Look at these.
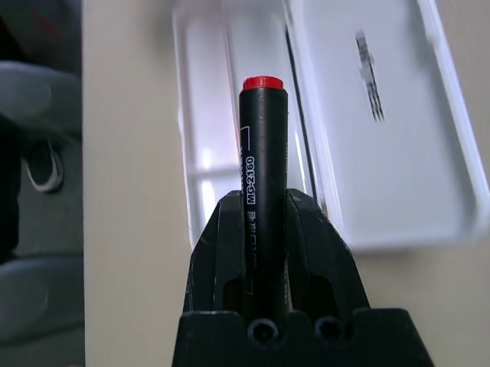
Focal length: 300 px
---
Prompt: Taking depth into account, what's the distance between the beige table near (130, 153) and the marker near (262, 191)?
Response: 131 mm

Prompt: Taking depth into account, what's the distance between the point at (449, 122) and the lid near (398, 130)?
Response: 26 mm

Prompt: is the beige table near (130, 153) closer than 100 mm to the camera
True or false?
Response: False

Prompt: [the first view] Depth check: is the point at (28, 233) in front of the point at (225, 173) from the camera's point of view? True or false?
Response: False

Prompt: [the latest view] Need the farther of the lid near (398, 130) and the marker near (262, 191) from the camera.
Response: The lid

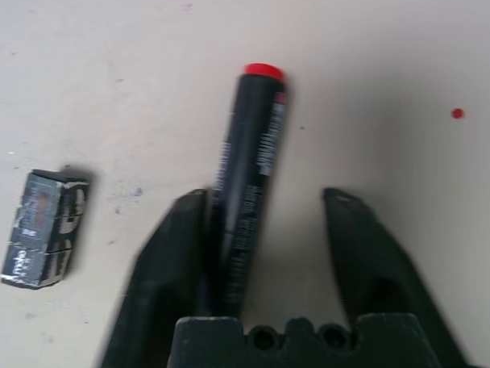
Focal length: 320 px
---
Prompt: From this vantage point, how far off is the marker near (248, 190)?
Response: 114 mm

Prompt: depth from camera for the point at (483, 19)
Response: 127 mm

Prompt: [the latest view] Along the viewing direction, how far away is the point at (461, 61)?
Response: 126 mm

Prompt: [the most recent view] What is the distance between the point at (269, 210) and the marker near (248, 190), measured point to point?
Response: 16 mm

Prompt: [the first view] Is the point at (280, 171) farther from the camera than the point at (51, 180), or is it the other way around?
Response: The point at (51, 180)

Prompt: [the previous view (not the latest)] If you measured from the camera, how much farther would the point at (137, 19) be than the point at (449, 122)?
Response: 108 mm

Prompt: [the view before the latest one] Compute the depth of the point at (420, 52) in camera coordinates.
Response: 140 mm

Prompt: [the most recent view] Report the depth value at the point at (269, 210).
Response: 125 mm

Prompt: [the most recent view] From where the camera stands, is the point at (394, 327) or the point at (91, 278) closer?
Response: The point at (394, 327)

